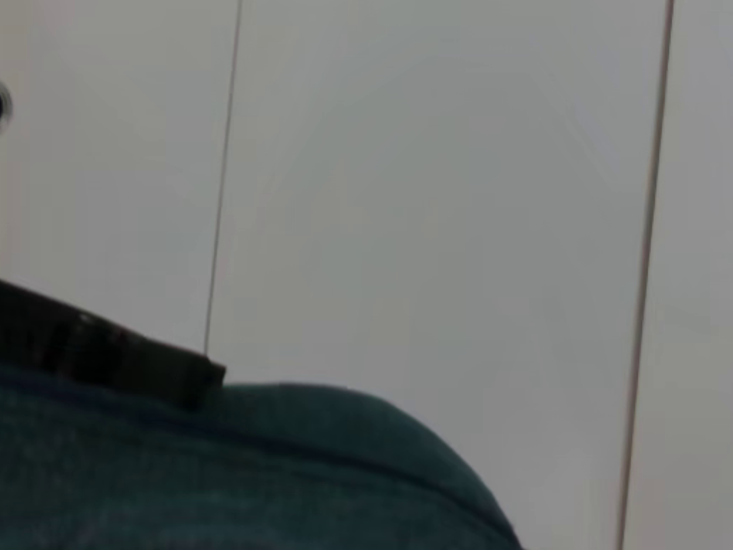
Q: For this image, determine the depth of the point at (x=611, y=494). Give it in centimetres.
A: 44.2 centimeters
Q: State how much farther from the camera the point at (x=251, y=376) is than the point at (x=587, y=505). Give it in centimetres.
A: 18.6 centimeters
Q: the point at (x=462, y=336) or the point at (x=336, y=135) nearer to camera
A: the point at (x=462, y=336)
